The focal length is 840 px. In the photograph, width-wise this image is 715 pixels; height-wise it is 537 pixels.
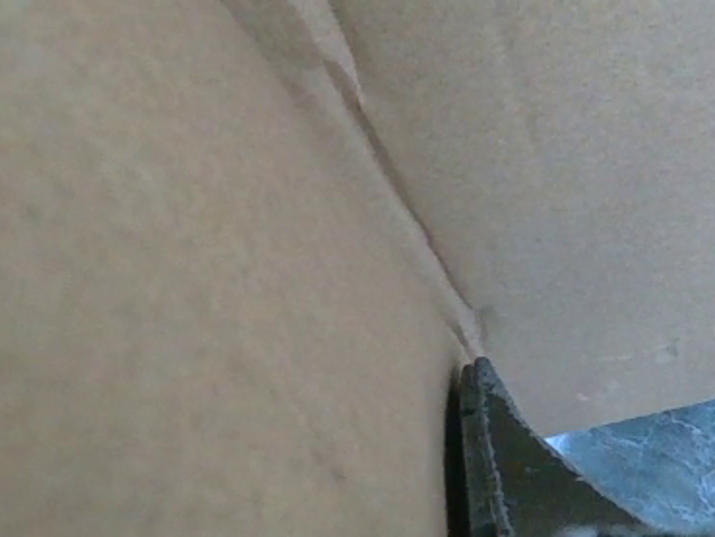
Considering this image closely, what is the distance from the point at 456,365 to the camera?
141 millimetres

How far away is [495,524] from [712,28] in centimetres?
8.2

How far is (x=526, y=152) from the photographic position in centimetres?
13.5

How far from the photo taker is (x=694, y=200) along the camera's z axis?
0.146 meters

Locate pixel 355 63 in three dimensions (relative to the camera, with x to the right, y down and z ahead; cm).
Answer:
(0.0, -2.9, 11.9)

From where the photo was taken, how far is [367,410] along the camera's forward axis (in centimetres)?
9.3

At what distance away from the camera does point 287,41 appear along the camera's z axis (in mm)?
113

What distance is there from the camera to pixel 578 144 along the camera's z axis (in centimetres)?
13.4

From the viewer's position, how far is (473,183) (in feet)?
0.459

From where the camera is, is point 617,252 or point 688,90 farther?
point 617,252

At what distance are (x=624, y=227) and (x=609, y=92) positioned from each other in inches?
1.33

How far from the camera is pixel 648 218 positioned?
0.149m

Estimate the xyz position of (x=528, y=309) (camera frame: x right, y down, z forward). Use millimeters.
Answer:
(35, 8, 168)

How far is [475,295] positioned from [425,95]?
2.00 inches

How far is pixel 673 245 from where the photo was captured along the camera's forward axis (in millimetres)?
156

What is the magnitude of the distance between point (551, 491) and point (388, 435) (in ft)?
0.064

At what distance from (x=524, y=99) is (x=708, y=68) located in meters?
0.029

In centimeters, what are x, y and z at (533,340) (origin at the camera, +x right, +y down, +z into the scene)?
(3.8, 1.5, 17.7)

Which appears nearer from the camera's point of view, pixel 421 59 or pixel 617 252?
pixel 421 59
